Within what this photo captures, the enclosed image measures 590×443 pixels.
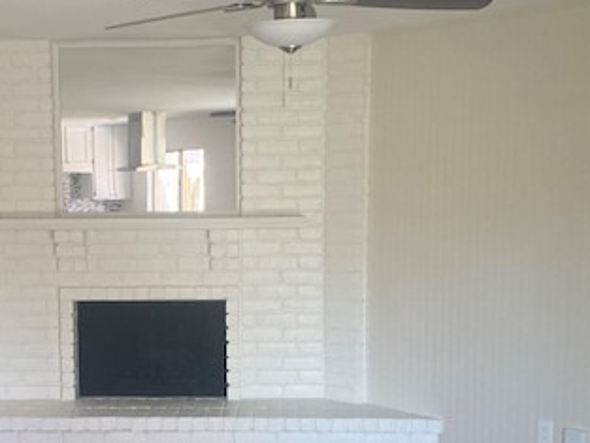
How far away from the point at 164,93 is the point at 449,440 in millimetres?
2332

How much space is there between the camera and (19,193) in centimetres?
457

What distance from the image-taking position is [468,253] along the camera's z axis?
13.8ft

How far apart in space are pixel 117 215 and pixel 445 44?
1880 millimetres

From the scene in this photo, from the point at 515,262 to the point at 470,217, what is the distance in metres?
0.31

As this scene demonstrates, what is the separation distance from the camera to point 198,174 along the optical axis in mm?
4617

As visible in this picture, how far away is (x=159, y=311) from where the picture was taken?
183 inches

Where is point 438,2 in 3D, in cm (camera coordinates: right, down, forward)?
(43, -65, 271)

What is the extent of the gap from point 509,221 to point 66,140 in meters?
2.32

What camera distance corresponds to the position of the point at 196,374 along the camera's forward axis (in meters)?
4.64

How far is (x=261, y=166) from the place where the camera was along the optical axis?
15.0 feet

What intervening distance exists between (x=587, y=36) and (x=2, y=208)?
2.98m

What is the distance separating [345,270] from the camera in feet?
15.0

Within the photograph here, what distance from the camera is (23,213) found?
180 inches

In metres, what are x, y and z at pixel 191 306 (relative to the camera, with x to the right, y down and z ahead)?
(-0.57, 0.46, 4.64)

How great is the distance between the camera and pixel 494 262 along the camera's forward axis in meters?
4.12

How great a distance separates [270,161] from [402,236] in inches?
31.4

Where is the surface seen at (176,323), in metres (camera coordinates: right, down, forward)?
(-0.65, 0.56, 4.64)
